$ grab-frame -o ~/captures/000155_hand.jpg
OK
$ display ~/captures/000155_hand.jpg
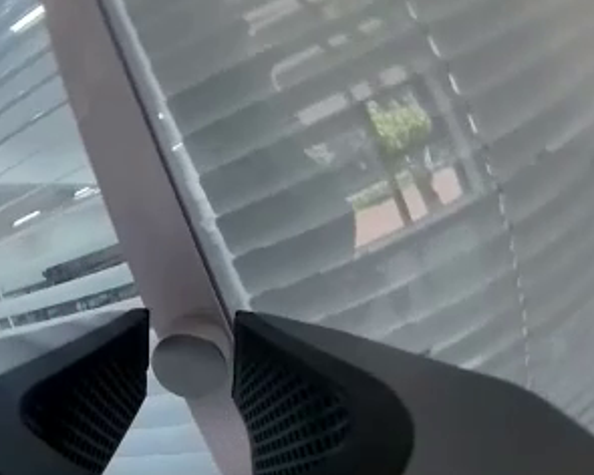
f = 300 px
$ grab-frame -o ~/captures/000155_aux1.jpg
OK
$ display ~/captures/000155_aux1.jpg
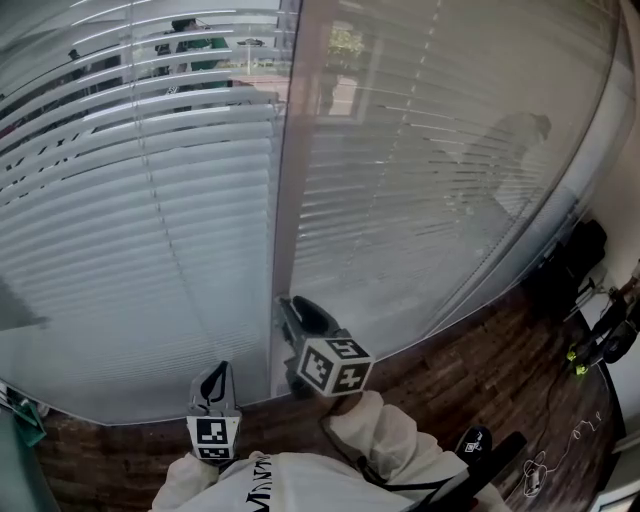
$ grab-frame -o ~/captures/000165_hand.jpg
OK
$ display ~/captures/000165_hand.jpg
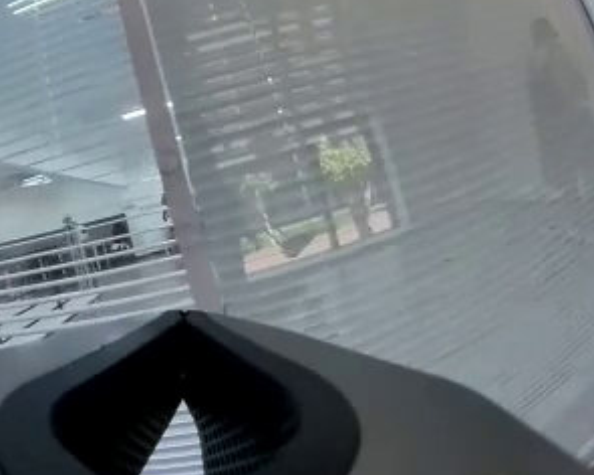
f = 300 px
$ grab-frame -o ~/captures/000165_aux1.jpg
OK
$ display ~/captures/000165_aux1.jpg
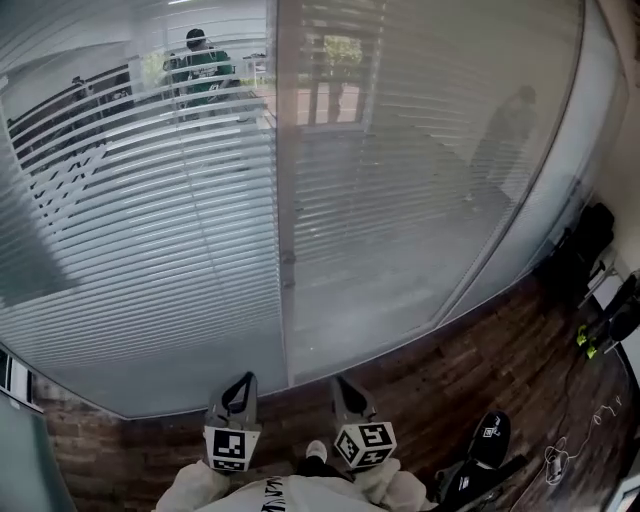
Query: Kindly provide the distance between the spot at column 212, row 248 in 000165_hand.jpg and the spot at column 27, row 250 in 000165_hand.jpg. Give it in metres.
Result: 0.250 meters.
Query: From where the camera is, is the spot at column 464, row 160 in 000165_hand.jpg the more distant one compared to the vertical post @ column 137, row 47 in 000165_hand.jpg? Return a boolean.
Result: True
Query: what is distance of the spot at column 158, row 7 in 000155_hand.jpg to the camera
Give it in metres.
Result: 0.118 meters.
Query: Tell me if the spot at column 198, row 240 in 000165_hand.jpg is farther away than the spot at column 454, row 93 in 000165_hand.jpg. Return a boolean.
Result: False
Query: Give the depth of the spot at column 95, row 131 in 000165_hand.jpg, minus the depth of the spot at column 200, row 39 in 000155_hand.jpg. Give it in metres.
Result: 0.171 meters.
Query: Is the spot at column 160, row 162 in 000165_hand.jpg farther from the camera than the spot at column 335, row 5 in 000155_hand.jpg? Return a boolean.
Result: True
